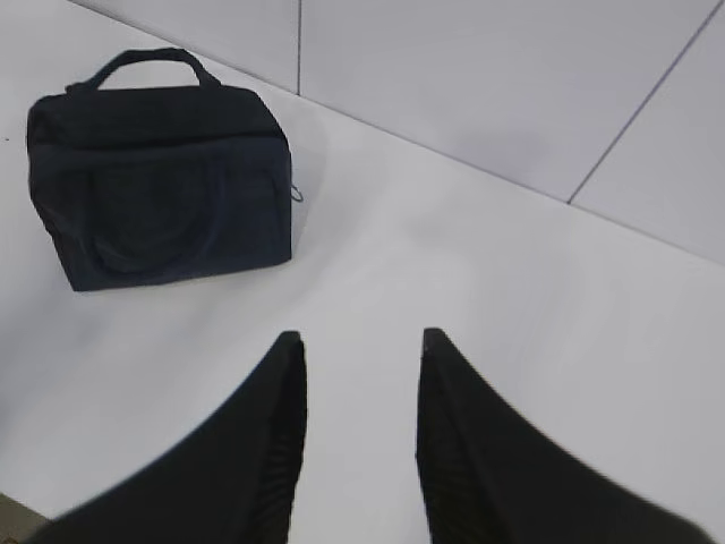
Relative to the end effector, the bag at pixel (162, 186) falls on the left.
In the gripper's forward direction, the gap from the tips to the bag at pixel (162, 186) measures thirty-nine centimetres.
